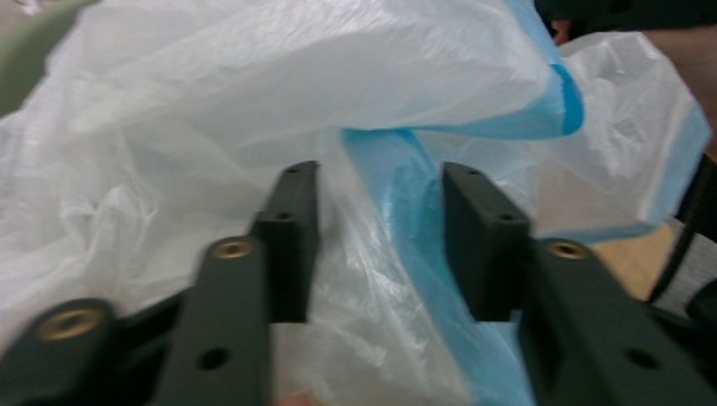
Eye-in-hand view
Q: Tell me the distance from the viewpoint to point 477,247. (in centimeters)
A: From the lens, point 477,247 is about 8.2 cm away.
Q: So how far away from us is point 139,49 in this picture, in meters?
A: The camera sees point 139,49 at a depth of 0.118 m.
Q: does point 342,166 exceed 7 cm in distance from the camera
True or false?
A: true
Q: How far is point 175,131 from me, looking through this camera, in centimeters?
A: The z-distance from the camera to point 175,131 is 11.4 cm.
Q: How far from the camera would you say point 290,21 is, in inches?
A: The estimated depth of point 290,21 from the camera is 4.5 in.
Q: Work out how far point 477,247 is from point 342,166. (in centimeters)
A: Going straight from point 477,247 to point 342,166 covers 5.5 cm.
